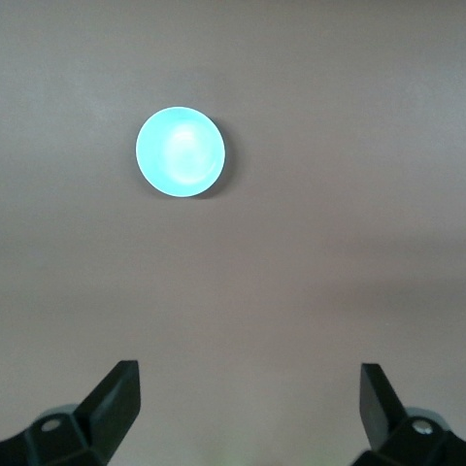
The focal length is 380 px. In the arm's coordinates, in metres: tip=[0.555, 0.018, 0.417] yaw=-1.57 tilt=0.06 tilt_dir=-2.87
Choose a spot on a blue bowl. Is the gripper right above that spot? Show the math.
Blue bowl: pixel (181, 152)
Spot straight below the gripper: (263, 226)
Error right in the image ≈ -0.118 m
Error up in the image ≈ 0.111 m
Image right, in the arm's axes = (cos(yaw), sin(yaw)) = (cos(-1.57), sin(-1.57)) = (0.001, -1.000)
Image up, in the arm's axes = (-sin(yaw), cos(yaw)) = (1.000, 0.001)
Move = error right · image right + error up · image up = -0.118 · (0.001, -1.000) + 0.111 · (1.000, 0.001) = (0.111, 0.118) m
New position = tip + move = (0.555, 0.018) + (0.111, 0.118) = (0.666, 0.136) m
Distance to move = √(0.111² + 0.118²) = 0.162 m
Lined up (within 0.02 m)? 0.162 ≥ 0.02, so no
